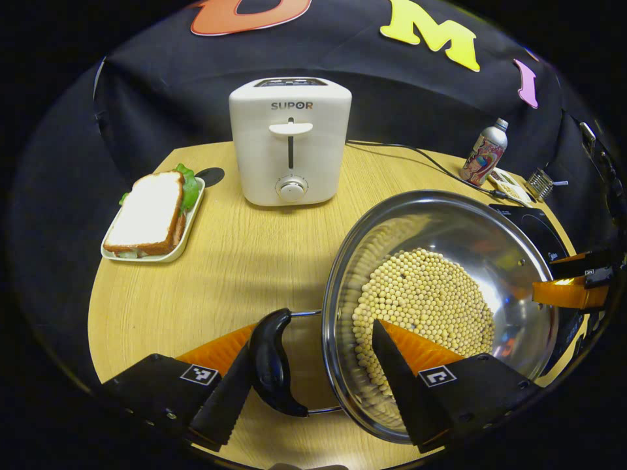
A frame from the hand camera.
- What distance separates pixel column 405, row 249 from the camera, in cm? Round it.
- 21cm
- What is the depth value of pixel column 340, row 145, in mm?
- 190mm
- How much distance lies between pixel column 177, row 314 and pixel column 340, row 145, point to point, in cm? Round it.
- 24cm
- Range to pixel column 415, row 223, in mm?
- 194mm
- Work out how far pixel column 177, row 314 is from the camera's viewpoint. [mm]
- 154mm
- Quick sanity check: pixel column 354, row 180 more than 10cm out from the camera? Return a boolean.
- True
